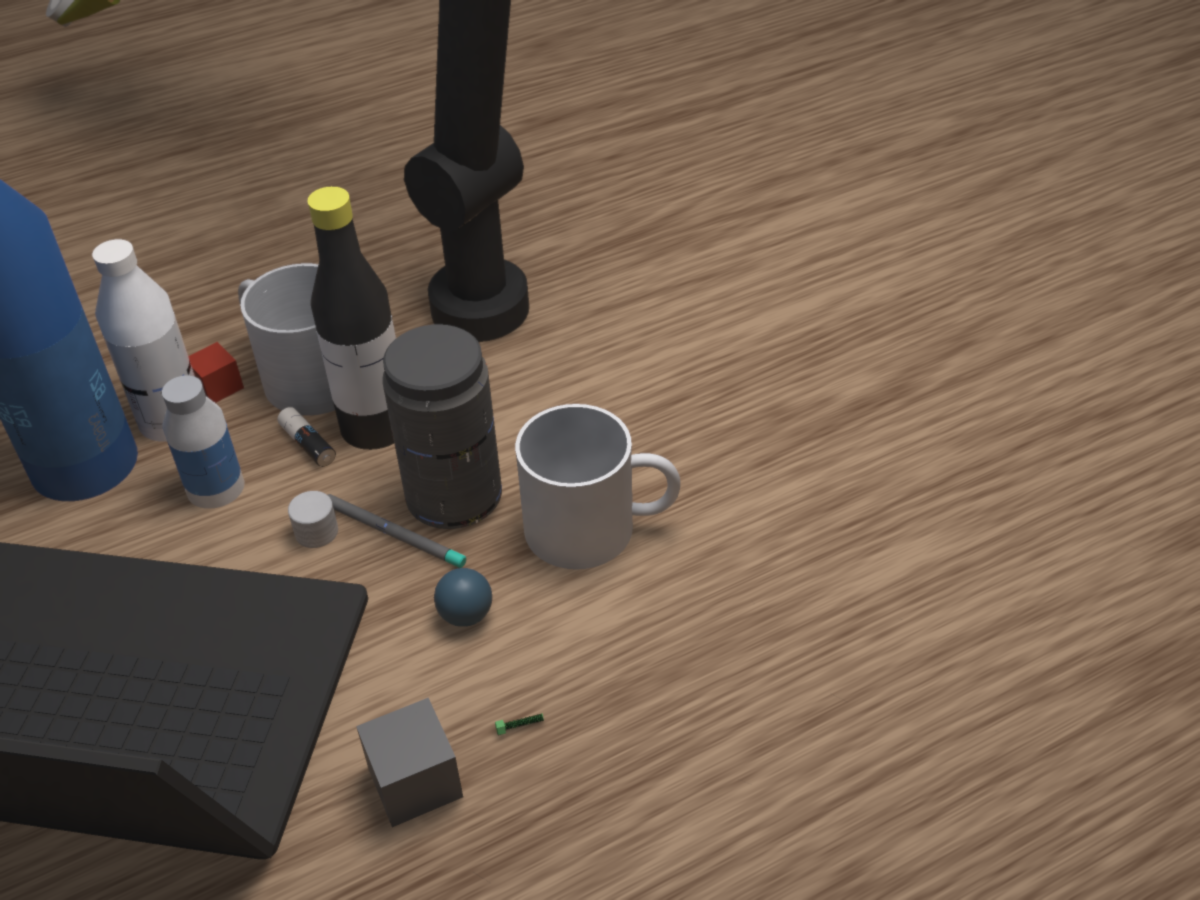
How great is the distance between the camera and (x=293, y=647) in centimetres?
96.5

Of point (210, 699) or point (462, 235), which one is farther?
point (462, 235)

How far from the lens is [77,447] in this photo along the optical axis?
105.2 centimetres

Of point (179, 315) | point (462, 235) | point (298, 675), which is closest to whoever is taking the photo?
point (298, 675)

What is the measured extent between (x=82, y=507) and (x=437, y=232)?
17.47 inches

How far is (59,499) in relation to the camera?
3.569ft

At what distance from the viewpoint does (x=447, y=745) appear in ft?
2.820

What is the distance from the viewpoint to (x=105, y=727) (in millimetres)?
922

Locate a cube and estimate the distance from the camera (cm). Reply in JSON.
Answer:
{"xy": [216, 372], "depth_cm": 114.8}

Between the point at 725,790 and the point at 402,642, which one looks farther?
the point at 402,642

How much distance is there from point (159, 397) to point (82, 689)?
26.3 centimetres

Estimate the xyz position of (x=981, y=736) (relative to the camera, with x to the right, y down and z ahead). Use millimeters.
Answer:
(259, 195, 911)

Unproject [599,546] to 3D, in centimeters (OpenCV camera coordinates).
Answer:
(0.0, 7.3, 101.0)

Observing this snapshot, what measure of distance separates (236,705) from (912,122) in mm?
948

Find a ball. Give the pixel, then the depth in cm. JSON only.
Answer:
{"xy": [463, 597], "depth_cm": 95.9}

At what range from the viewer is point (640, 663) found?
96.1 cm

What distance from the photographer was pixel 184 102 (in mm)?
1520

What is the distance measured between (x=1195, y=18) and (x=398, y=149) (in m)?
0.954

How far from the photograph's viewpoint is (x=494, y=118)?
3.509 ft
